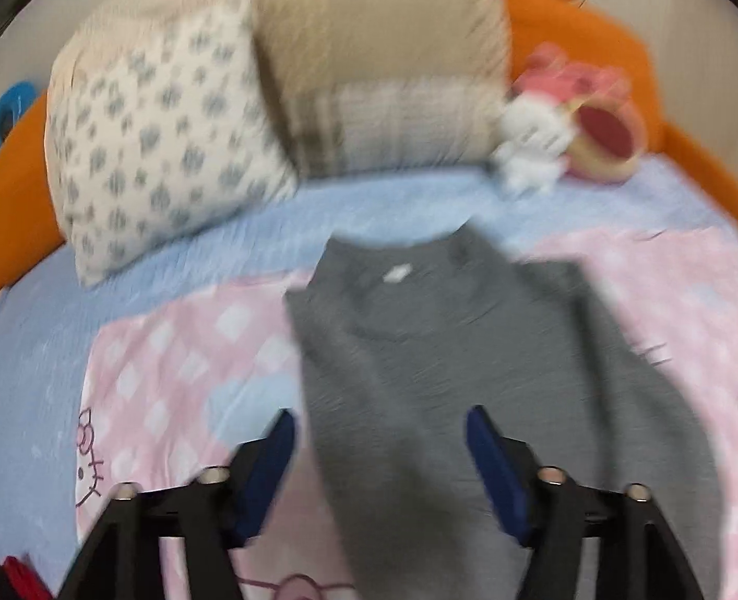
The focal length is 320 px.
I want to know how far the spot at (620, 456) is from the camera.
approx. 18.8 centimeters
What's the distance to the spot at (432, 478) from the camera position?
approx. 21.3 centimeters
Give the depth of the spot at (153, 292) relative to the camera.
approx. 38.7 centimeters
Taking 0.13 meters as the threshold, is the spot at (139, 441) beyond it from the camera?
yes
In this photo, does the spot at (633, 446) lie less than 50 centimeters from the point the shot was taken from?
yes
